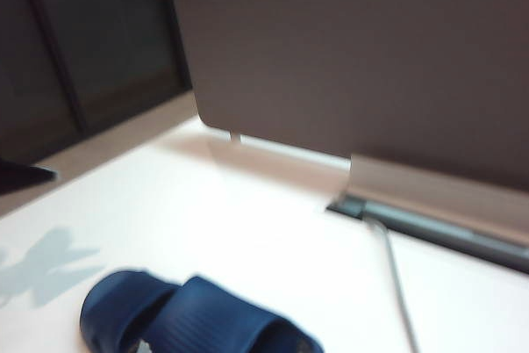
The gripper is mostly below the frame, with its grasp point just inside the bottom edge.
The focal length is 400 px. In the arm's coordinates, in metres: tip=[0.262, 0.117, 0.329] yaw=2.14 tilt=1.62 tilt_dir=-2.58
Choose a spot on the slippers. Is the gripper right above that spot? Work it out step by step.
Slippers: at (229, 333)
Going straight down, the gripper lands: below the picture
Gap right in the picture ≈ -0.039 m
Gap up in the picture ≈ 0.180 m
Picture right, in the arm's axes = (cos(yaw), sin(yaw)) = (cos(2.14), sin(2.14)) = (-0.539, 0.842)
Picture up, in the arm's axes = (-sin(yaw), cos(yaw)) = (-0.842, -0.539)
Move = gap right * picture right + gap up * picture up = -0.039 * (-0.539, 0.842) + 0.180 * (-0.842, -0.539) = (-0.131, -0.130) m
New position = tip + move = (0.262, 0.117) + (-0.131, -0.130) = (0.131, -0.013) m
Distance to move = sqrt((-0.131)^2 + (-0.130)^2) = 0.185 m
Lined up (within 0.02 m)? 0.185 >= 0.02, so no
